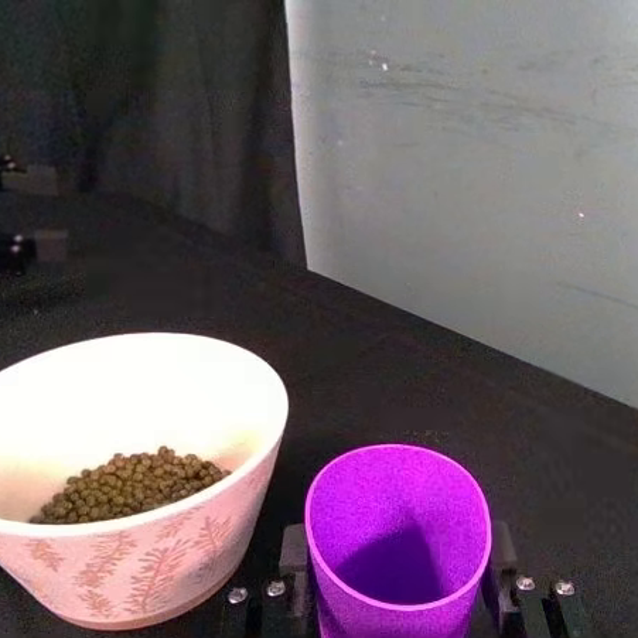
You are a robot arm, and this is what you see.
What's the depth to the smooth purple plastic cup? It's roughly 171 mm from the lens.
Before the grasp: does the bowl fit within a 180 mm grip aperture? yes
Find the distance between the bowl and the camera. I'd say 268 mm.
